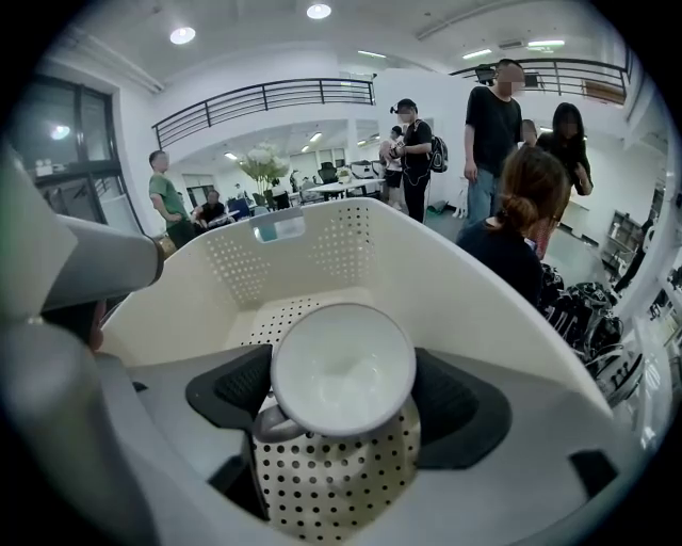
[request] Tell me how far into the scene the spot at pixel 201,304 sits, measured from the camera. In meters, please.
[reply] 0.166 m.
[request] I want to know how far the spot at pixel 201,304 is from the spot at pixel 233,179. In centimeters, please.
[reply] 568.9 cm.
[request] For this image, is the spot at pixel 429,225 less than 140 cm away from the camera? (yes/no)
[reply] No.
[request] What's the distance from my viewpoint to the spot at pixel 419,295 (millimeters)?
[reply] 108 mm.
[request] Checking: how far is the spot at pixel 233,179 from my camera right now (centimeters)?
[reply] 400.9 cm.
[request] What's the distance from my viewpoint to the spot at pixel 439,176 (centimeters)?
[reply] 258.0 cm.
